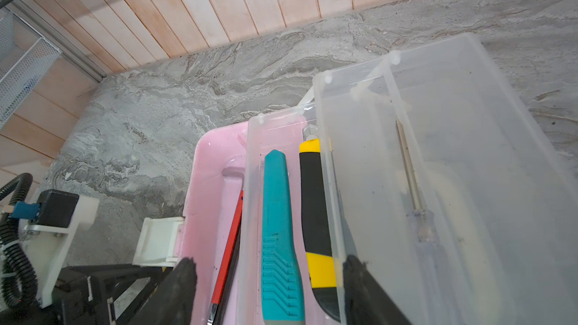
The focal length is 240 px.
In this image, is the knives at pixel (281, 239) less than 2.1 inches from the tips of the fingers? True or false?
=> False
